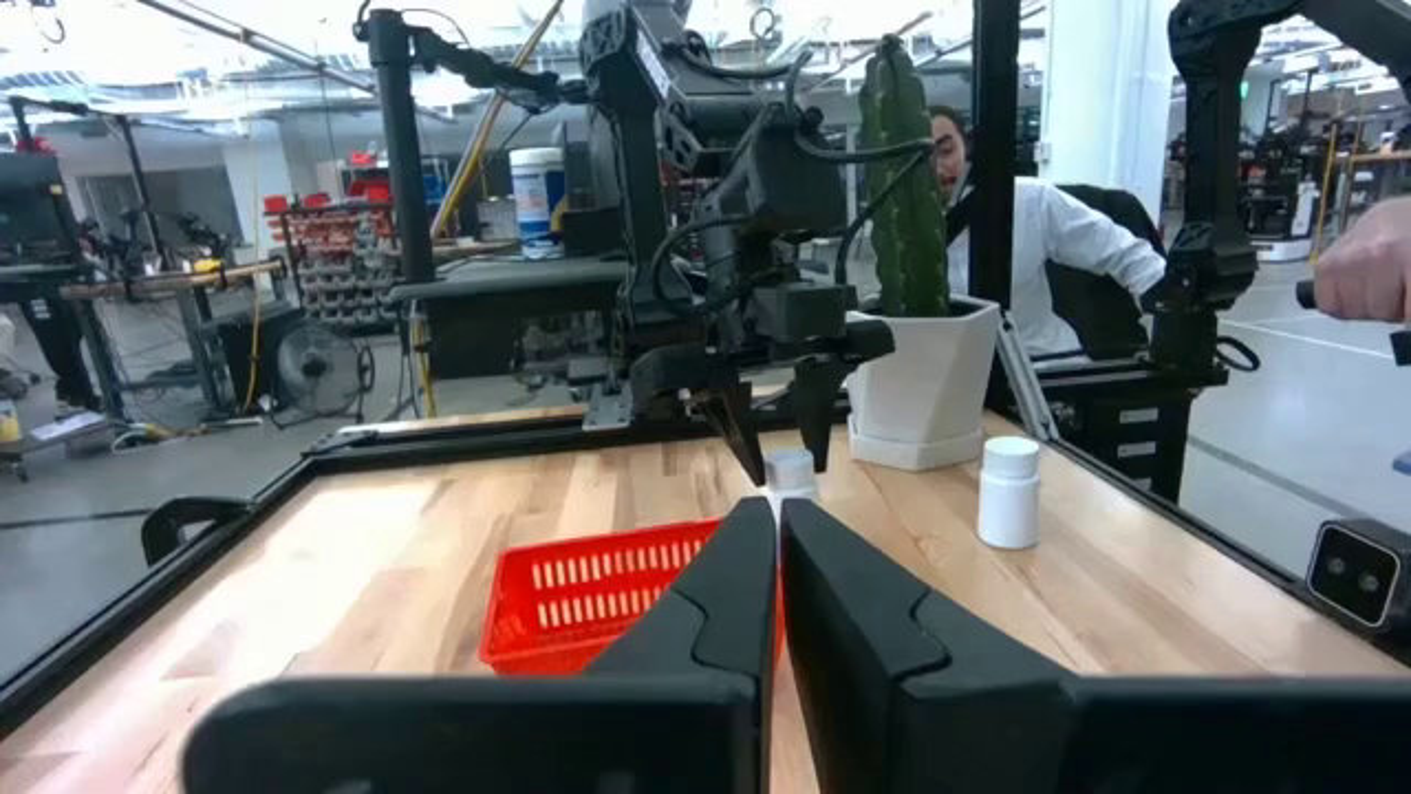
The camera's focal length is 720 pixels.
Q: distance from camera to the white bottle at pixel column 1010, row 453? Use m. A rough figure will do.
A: 0.48 metres
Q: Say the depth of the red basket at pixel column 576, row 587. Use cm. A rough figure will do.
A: 41 centimetres
